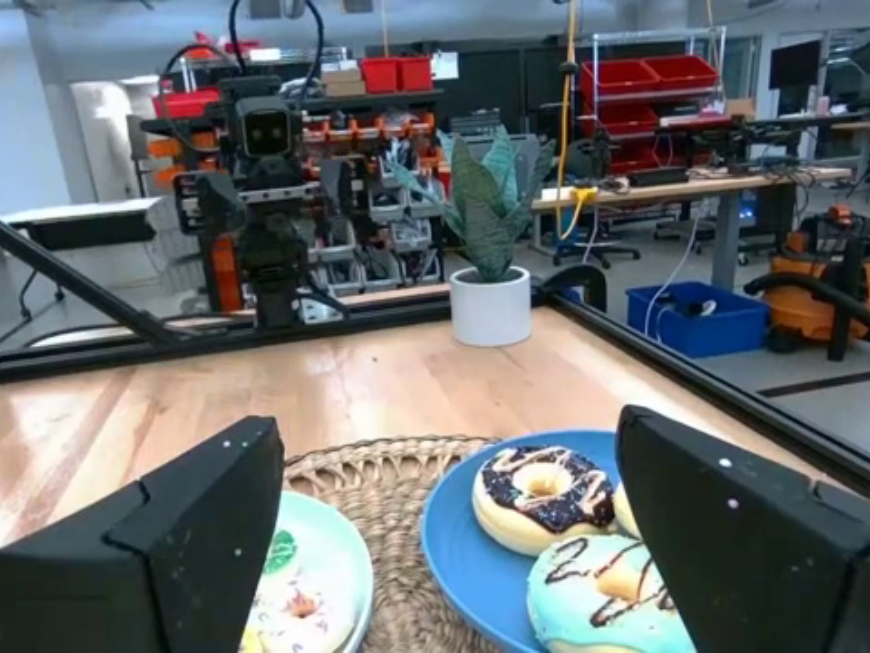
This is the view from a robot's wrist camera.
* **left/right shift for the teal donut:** 6.8 cm right.
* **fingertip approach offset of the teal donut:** 9.0 cm.
